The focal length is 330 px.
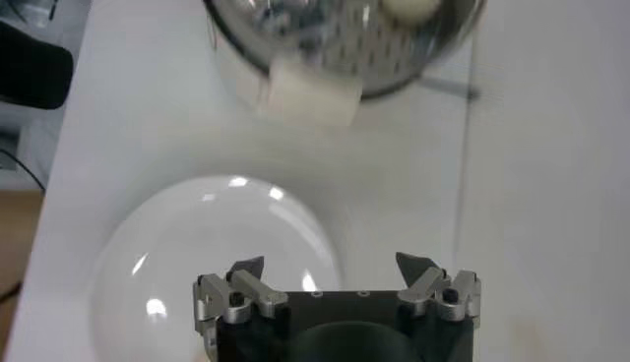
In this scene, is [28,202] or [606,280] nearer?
[606,280]

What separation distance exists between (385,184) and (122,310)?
15.64 inches

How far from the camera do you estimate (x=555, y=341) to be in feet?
1.15

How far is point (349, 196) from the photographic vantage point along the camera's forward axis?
492 mm

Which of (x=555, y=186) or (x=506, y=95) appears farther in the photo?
(x=506, y=95)

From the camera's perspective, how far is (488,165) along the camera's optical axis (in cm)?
49.5

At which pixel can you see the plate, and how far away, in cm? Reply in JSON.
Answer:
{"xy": [178, 256], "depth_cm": 42.2}

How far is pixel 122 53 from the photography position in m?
0.43

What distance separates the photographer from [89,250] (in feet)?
1.31

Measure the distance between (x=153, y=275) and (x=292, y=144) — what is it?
0.26 meters

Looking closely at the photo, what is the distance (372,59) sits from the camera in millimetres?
365

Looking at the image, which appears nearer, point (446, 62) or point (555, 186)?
point (555, 186)

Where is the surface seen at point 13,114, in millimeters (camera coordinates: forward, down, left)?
(799, -180, 757)

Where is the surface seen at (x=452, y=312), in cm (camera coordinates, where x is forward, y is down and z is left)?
(14.5, 5.6, -6.1)

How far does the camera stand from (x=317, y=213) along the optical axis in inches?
18.77

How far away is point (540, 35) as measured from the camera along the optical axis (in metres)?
0.44

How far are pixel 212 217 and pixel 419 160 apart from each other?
1.086 feet

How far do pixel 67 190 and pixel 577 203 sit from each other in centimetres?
59.7
